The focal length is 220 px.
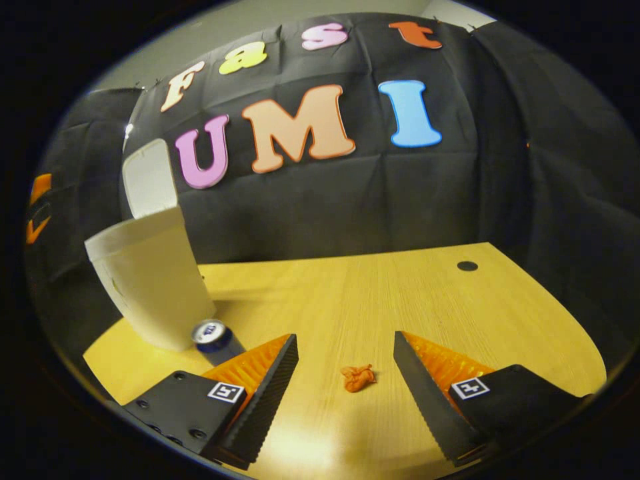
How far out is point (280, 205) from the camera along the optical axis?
75.0cm

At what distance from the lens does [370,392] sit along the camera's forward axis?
20.8 centimetres

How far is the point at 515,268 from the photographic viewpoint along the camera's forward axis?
0.39 meters

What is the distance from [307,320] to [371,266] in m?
0.27

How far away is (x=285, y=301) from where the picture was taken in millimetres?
481

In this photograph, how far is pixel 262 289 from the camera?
56.1cm

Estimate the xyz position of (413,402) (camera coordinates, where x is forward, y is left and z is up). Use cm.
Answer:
(17.4, -10.8, -22.0)

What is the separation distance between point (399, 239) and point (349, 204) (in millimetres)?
215

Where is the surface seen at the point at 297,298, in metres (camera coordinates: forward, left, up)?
(0.489, 0.053, -0.151)

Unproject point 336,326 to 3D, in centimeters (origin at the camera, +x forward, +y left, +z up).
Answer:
(36.5, -2.8, -17.5)

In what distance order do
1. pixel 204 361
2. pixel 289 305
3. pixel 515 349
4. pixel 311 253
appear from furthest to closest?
pixel 311 253 → pixel 289 305 → pixel 204 361 → pixel 515 349

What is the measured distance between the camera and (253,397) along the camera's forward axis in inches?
2.73

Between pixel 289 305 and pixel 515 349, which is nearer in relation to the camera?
pixel 515 349

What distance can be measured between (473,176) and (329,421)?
2.646 ft

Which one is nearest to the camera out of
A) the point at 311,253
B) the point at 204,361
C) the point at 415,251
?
the point at 204,361

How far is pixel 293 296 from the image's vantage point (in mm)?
500

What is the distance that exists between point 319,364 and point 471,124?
0.87 m

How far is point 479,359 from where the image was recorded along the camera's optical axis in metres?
0.20

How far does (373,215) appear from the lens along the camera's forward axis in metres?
0.69

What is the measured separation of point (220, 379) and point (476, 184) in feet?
2.66

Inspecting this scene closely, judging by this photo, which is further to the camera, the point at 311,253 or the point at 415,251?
the point at 311,253

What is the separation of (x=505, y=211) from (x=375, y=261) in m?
0.53
